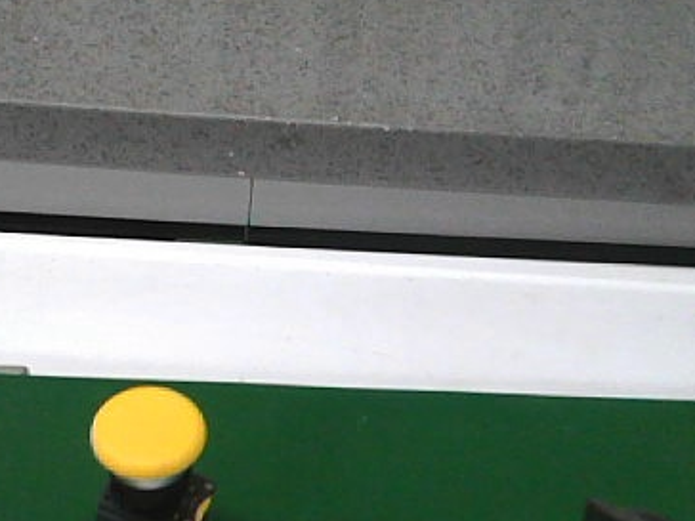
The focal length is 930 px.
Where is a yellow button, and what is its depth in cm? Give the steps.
Location: (149, 430)
Edge pixels: (92, 433), (205, 433)
Span in pixels = 205 - 92 = 113 px
True span ~ 3.6 cm
Depth = focal length * true span / span in pixels = 930 * 3.6 / 113 = 29.6 cm
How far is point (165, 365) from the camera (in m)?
0.52
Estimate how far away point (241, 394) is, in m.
0.42
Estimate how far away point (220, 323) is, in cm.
54.8
